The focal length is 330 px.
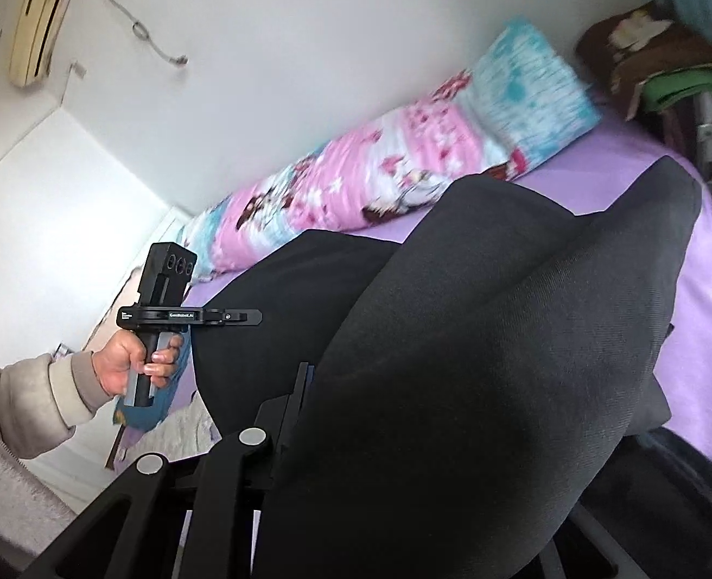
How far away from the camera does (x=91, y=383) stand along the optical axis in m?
0.333

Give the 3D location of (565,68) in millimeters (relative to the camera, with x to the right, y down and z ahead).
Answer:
(442, -459, 478)

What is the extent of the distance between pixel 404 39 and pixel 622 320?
1076 millimetres

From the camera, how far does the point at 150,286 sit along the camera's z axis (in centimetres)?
38.0

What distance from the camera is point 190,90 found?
1104mm

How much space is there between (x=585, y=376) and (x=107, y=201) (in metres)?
2.119

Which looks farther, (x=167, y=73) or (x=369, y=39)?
(x=167, y=73)

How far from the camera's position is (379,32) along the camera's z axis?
81.7 cm

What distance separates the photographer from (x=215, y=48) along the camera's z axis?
0.933 meters

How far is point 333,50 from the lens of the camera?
2.952 feet

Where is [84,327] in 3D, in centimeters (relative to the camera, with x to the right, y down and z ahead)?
(-139.7, 19.2, 129.6)

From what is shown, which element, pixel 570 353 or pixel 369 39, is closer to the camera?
pixel 570 353

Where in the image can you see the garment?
(476, 364)

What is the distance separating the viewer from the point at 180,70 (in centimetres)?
102.1

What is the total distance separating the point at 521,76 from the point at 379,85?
1.858 feet

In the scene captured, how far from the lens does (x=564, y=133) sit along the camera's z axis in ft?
1.894

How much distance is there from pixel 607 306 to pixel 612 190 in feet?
1.797

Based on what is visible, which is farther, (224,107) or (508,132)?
(224,107)
